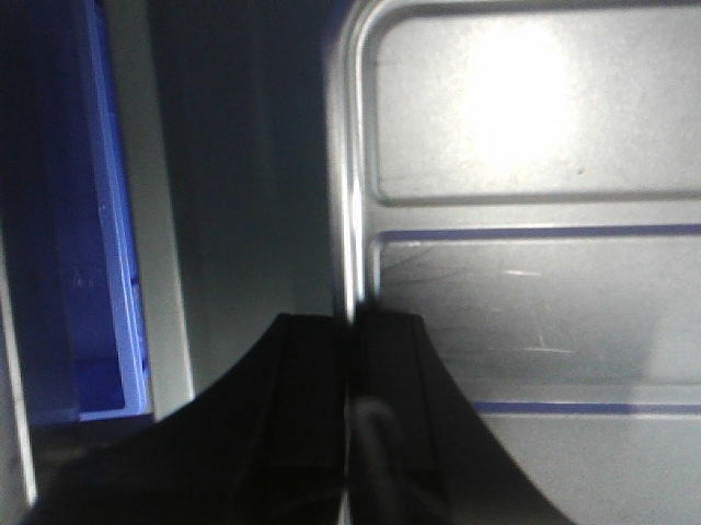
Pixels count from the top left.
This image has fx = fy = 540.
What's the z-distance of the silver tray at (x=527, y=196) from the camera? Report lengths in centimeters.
About 11.1cm from the camera.
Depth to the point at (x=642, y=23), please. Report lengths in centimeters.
I'd say 10.3cm.
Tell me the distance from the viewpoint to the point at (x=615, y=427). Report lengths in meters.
Roughly 0.124m.
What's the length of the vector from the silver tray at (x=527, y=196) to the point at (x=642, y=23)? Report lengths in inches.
Roughly 1.5in.
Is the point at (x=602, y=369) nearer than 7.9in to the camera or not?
Yes
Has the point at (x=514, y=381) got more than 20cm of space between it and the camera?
No
